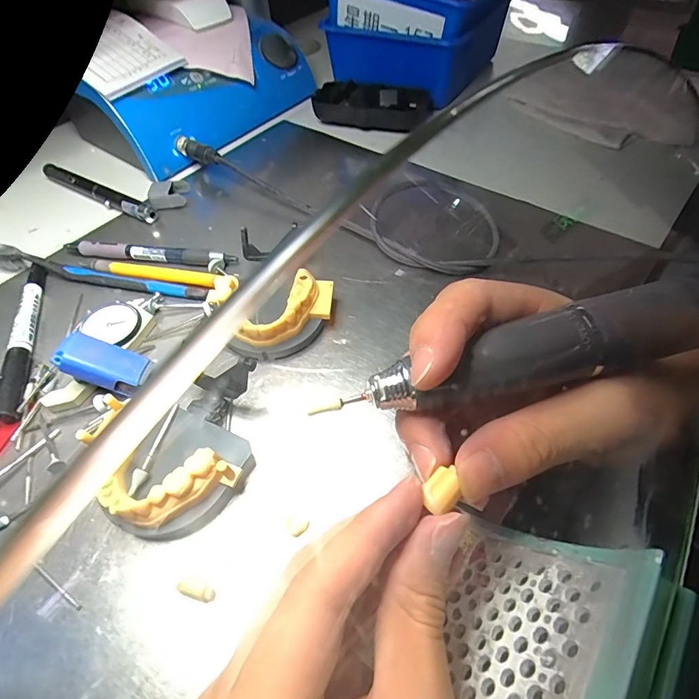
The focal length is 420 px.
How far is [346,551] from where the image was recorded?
0.12 metres

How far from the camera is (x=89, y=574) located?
18.7cm

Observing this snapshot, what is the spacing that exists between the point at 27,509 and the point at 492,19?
0.56 metres

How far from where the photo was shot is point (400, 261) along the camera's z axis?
289mm

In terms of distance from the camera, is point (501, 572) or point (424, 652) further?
point (501, 572)

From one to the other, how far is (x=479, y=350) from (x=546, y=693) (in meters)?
0.10

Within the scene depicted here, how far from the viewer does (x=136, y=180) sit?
1.297 ft

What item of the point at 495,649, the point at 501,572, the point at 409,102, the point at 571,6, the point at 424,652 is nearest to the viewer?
the point at 424,652

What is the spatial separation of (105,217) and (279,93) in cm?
22.2

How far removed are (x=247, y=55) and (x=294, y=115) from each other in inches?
2.61

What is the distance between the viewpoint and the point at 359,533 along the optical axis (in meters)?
0.12

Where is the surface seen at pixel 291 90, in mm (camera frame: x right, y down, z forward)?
(-62, -276, 444)

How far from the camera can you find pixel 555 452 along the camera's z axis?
0.14 metres

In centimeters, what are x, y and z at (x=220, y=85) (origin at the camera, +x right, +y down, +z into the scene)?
(-12.2, -25.0, 39.2)

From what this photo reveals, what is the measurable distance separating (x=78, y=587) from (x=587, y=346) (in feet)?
0.76

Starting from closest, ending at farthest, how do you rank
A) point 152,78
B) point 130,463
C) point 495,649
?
1. point 495,649
2. point 130,463
3. point 152,78

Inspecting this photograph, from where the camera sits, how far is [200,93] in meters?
0.38

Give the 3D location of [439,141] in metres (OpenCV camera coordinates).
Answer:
(0.102, -0.236, 0.478)

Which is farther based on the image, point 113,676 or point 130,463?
point 130,463

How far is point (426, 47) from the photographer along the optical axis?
0.39m

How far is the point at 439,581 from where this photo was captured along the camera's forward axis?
12.4 cm

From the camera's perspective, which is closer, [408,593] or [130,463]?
[408,593]

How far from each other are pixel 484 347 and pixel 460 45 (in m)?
0.38
